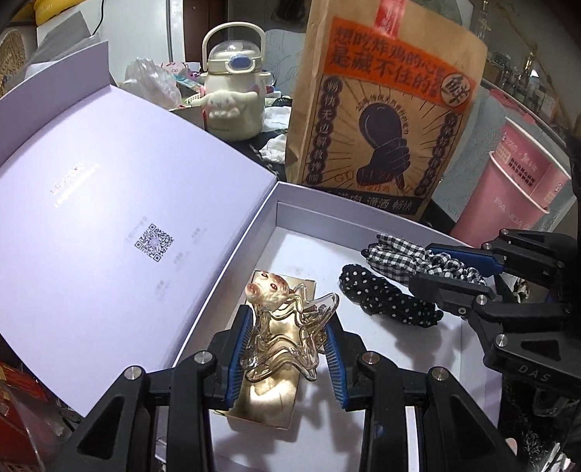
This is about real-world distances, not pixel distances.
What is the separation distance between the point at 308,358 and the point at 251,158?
29.6 cm

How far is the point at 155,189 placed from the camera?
0.460 feet

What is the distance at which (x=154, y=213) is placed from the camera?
0.436ft

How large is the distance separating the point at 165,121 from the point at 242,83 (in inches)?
6.15

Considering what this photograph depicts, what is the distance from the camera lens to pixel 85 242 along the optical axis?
3.96 inches

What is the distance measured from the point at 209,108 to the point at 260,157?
106mm

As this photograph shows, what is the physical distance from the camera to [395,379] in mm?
62

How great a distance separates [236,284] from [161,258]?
0.063 metres

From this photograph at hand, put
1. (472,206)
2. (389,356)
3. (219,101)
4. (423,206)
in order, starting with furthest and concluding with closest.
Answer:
(219,101)
(423,206)
(472,206)
(389,356)

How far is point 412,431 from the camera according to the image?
0.122 metres

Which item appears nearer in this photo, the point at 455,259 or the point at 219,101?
the point at 455,259

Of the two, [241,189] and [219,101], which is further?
[219,101]

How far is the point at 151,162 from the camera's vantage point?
0.482ft

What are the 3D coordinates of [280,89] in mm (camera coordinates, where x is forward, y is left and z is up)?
(605, 25, 434)

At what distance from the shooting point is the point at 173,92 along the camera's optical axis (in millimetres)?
244

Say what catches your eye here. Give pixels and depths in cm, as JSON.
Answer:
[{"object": "gold card", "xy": [262, 400], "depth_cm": 10.8}, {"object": "cream kettle-shaped bottle", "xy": [233, 93], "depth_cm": 27.5}, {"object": "brown paper bag", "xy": [386, 116], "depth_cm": 16.4}, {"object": "open white box", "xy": [305, 194], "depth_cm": 20.6}, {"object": "black polka-dot scrunchie", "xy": [386, 299], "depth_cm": 17.7}]

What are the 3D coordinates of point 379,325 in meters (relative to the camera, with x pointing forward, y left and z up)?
(0.182, -0.076, -0.075)

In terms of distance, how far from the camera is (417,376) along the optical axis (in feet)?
0.217
